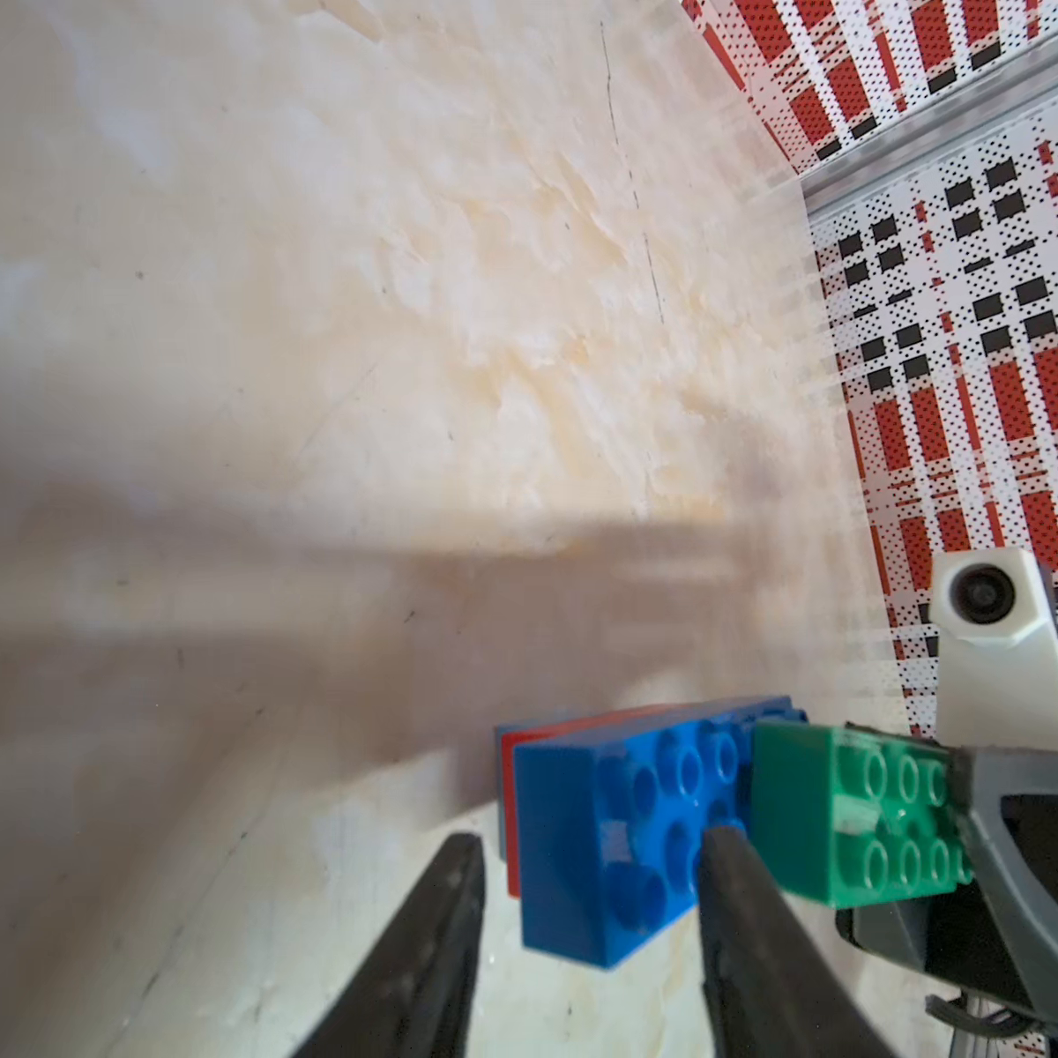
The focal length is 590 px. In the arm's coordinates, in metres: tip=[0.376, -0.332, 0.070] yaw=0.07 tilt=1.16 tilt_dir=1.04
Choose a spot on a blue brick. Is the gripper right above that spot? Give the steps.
Blue brick: pixel (657, 778)
Where the gripper would land: (586, 858)
Error right in the picture ≈ 0.016 m
Error up in the picture ≈ 0.012 m
Picture right, in the arm's axes = (cos(yaw), sin(yaw)) = (cos(0.07), sin(0.07)) = (0.998, 0.070)
Picture up, in the arm's axes = (-sin(yaw), cos(yaw)) = (-0.070, 0.998)
Move = error right × picture right + error up × picture up = 0.016 × (0.998, 0.070) + 0.012 × (-0.070, 0.998) = (0.015, 0.013) m
Target = tip + move = (0.376, -0.332) + (0.015, 0.013) = (0.391, -0.319) m
Distance to move = √(0.015² + 0.013²) = 0.01985 m
Lined up (within 0.02 m)? 0.01985 < 0.02, so yes
